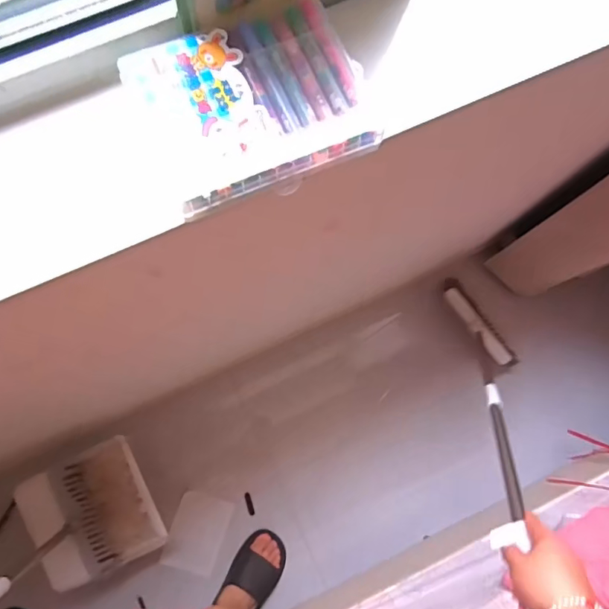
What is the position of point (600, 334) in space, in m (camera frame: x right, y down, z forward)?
(0.872, 0.093, 1.459)

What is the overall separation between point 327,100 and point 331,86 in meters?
0.01

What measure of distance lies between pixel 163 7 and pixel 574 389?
5.069ft

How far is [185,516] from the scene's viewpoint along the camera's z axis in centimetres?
120.0

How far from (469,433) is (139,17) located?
4.736ft

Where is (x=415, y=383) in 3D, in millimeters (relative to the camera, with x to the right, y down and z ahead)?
(449, 328, 1966)

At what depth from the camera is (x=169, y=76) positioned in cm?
35.9

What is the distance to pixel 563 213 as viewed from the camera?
1.11m

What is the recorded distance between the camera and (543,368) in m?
1.53

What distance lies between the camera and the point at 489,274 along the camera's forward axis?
1455mm

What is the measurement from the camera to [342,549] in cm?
124.5

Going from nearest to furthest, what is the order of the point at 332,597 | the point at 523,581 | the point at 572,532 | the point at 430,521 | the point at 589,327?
the point at 523,581, the point at 572,532, the point at 332,597, the point at 430,521, the point at 589,327

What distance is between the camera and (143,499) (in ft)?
3.58

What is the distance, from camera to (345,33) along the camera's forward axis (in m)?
0.47

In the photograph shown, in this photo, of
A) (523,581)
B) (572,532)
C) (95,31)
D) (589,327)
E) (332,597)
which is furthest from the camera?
(589,327)

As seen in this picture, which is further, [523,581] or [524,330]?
[524,330]

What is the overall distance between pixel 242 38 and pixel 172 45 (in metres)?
0.05

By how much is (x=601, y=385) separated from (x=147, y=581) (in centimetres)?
140.3

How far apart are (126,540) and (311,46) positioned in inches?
43.14

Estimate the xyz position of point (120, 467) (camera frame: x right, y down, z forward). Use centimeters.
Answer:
(-44.0, 39.2, 110.0)

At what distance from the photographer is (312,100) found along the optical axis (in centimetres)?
36.9

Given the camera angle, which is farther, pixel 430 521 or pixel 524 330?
pixel 524 330

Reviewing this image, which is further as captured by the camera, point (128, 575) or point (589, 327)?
point (589, 327)
